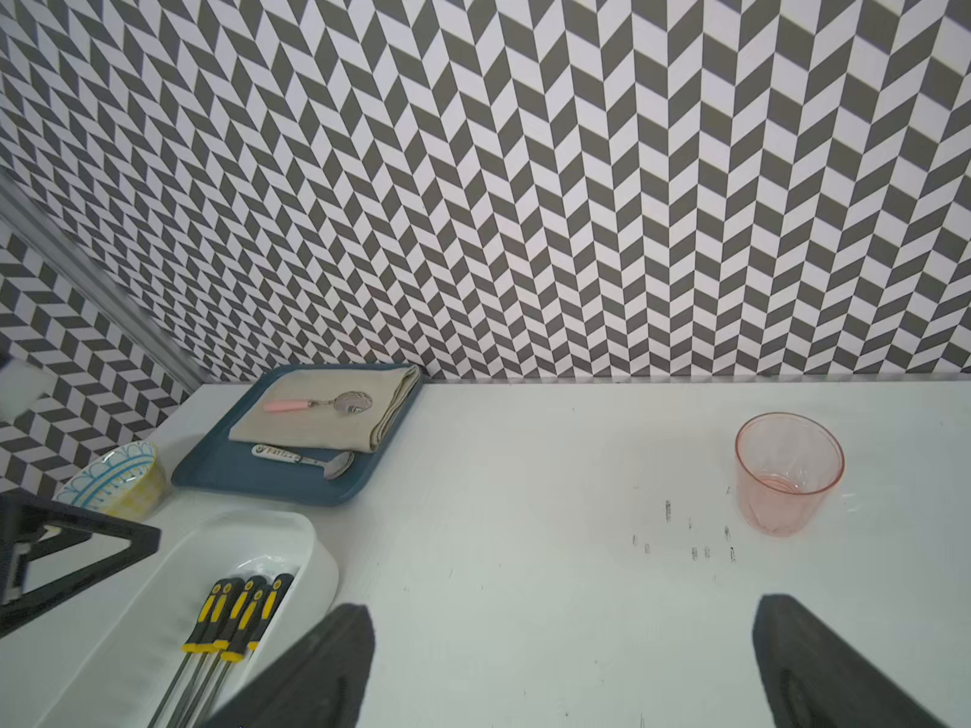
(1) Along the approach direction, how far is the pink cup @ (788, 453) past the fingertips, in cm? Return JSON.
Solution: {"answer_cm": 22}
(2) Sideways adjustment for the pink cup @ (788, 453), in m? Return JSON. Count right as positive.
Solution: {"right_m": 0.21}
